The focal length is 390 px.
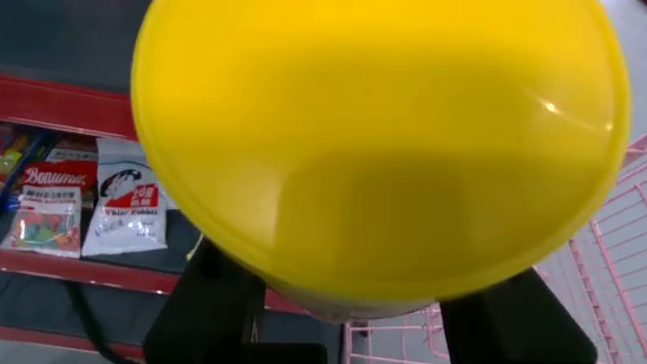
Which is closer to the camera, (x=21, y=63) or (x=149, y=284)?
(x=21, y=63)

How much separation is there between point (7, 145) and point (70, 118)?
0.523 meters

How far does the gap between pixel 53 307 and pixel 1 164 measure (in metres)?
0.461

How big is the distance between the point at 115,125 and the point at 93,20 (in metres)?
0.119

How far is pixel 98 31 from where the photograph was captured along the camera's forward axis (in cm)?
35.5

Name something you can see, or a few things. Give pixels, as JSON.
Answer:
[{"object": "pink wire cart", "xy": [646, 258]}, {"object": "yellow lid", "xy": [380, 117]}]

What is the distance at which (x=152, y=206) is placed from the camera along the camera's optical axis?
0.672 metres

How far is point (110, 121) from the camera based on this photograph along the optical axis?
0.325 metres

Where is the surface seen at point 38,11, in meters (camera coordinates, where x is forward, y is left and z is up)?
(0.362, 0.271, 0.163)

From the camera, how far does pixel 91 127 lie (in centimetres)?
33.0

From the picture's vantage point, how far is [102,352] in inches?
37.09

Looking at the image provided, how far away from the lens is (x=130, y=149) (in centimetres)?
70.7

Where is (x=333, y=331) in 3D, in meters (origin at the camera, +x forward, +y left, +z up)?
(1.003, -0.024, -0.382)

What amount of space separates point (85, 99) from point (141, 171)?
15.73 inches

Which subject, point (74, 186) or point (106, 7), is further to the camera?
point (74, 186)

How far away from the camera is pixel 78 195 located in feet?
2.170

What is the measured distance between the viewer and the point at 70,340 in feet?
3.119
